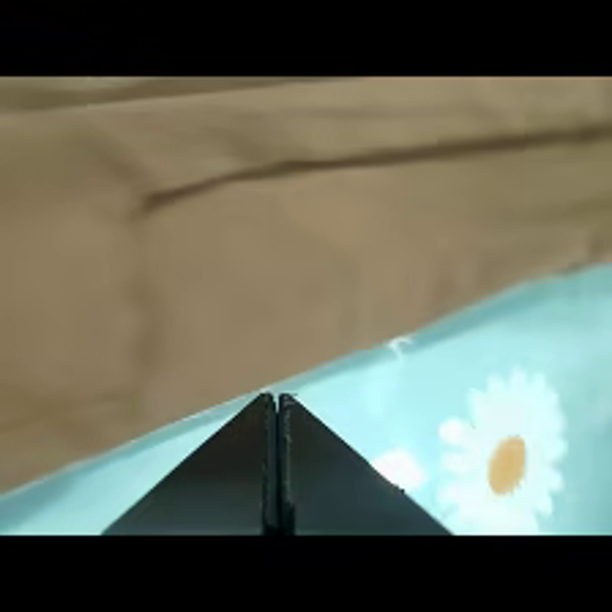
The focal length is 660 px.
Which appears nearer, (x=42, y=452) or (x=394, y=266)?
(x=42, y=452)

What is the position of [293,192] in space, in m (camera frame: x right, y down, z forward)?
(0.004, -0.056, 0.296)

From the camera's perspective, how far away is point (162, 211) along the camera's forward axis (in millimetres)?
262

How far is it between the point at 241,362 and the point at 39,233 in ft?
0.330

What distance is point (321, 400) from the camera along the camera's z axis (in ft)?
1.035

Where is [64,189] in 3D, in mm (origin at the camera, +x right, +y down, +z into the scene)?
(-81, -47, 240)

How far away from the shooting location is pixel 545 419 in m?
0.413

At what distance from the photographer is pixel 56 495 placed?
0.820 feet

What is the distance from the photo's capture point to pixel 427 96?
332mm

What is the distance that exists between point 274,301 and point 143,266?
0.064 m

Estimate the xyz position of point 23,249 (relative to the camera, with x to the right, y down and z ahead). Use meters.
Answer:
(-0.094, -0.024, 0.235)

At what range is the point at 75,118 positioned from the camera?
0.788 feet

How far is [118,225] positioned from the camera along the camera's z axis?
0.253 m

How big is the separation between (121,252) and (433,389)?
18.8 cm

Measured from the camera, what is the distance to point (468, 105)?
0.349m

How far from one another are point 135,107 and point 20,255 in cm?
7.1

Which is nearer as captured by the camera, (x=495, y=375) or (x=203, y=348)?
(x=203, y=348)

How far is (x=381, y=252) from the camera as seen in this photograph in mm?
329

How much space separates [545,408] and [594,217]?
12.7 centimetres

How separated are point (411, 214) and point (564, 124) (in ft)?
0.444
